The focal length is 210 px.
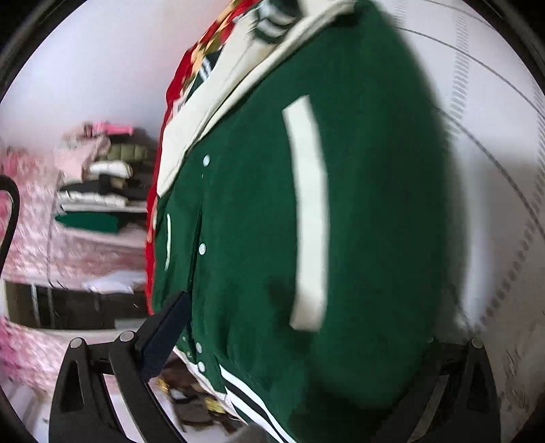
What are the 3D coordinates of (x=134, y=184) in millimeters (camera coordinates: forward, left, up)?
(1402, 1130, 380)

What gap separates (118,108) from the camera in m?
1.083

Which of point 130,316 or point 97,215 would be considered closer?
point 97,215

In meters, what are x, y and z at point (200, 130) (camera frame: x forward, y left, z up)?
(0.279, 0.110, 0.154)

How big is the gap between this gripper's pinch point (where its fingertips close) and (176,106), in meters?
0.784

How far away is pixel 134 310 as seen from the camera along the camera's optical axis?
1.689 m

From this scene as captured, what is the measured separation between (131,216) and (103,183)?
14.76 inches

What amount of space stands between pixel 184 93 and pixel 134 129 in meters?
1.298

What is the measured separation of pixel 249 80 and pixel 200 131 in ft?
0.449

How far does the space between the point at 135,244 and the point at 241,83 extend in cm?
157.1

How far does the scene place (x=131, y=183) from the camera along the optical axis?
4.563 feet

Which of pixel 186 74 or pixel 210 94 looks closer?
pixel 210 94

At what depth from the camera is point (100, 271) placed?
4.312 ft

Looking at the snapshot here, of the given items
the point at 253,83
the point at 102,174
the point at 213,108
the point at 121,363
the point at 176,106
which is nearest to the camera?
the point at 121,363

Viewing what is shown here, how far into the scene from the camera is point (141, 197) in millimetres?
1395

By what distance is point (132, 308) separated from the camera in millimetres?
1681

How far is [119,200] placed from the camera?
1.241 m

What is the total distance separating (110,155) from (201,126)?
1.537m

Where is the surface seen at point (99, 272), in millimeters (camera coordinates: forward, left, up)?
(1302, 1477, -348)

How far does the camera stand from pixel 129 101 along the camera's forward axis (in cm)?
106.5

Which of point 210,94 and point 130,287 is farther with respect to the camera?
point 130,287

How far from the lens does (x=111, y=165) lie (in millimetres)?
1151

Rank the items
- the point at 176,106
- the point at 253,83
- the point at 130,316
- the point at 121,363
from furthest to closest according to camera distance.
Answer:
1. the point at 130,316
2. the point at 176,106
3. the point at 253,83
4. the point at 121,363

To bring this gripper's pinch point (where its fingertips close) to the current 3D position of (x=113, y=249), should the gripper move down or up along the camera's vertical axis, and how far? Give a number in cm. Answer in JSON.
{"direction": "down", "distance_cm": 12.5}

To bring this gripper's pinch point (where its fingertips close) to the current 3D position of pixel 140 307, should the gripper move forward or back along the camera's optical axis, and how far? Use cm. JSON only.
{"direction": "forward", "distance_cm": 159.8}

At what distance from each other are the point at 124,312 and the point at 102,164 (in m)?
1.445

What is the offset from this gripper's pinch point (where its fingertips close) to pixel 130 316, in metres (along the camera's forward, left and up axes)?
(1.515, 1.455, -0.835)
